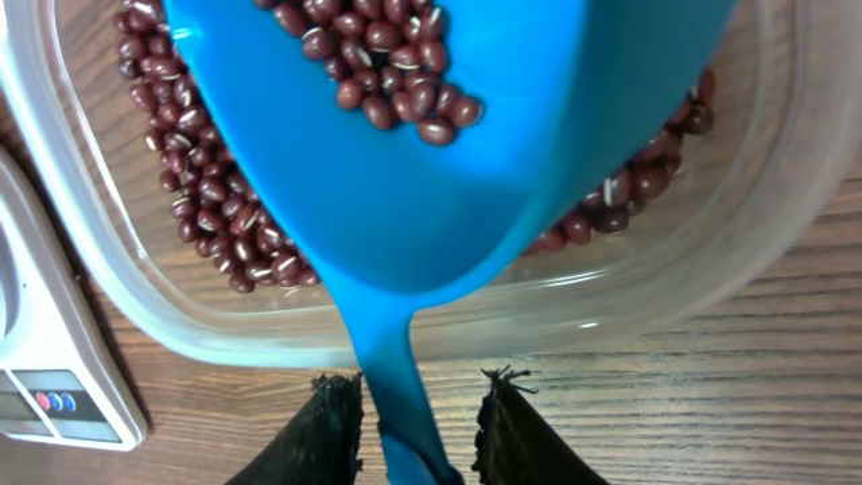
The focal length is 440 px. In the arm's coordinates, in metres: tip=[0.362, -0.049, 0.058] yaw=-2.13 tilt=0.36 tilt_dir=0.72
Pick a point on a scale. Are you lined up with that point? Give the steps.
Scale: pixel (68, 402)
Spot straight below the gripper: (493, 281)
Offset right in the image ≈ -0.244 m
Offset up in the image ≈ -0.109 m
Image right, in the arm's axes = (cos(yaw), sin(yaw)) = (cos(-2.13), sin(-2.13)) = (-0.531, -0.848)
Image up, in the arm's axes = (-sin(yaw), cos(yaw)) = (0.848, -0.531)
Move = offset right · image right + offset up · image up = -0.244 · (-0.531, -0.848) + (-0.109) · (0.848, -0.531) = (0.037, 0.265) m
New position = tip + move = (0.362, -0.049) + (0.037, 0.265) = (0.399, 0.216) m
Length of the move = √(0.037² + 0.265²) = 0.268 m
Lined up (within 0.02 m)? 0.268 ≥ 0.02, so no
